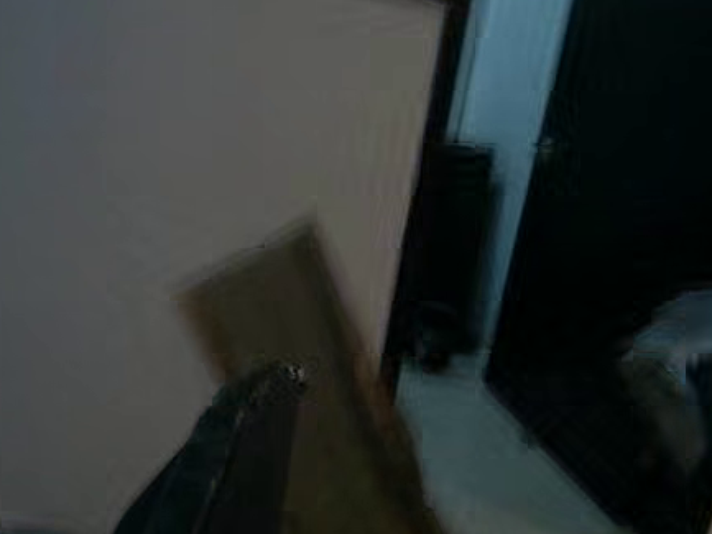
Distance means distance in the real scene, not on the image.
The direct distance between point (x=415, y=105) and point (x=416, y=30) works out to 9.5 cm.
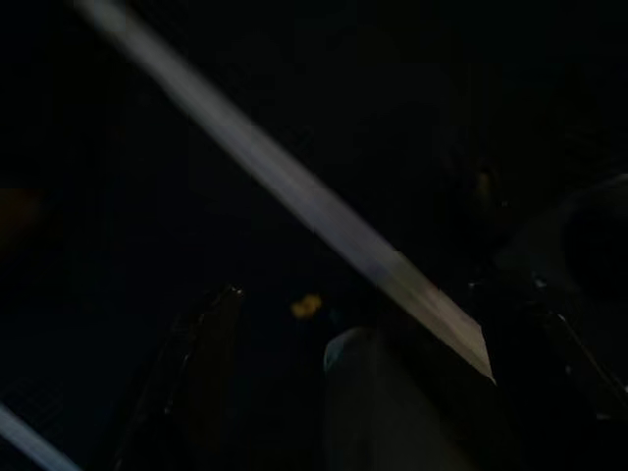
The direct distance between point (x=293, y=217) and point (x=365, y=240) works out to 11.7 cm.
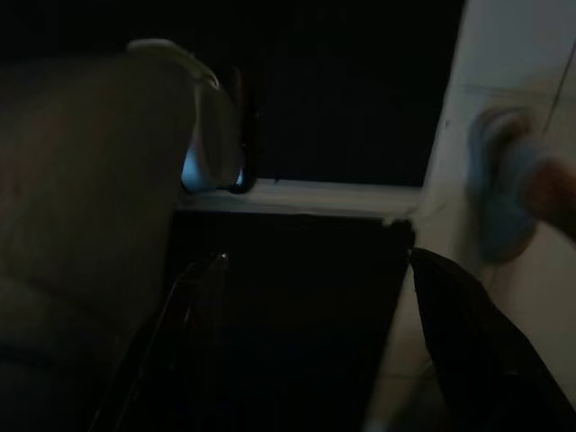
The direct distance between point (x=327, y=138) and point (x=460, y=191) works out to 25.5 cm.
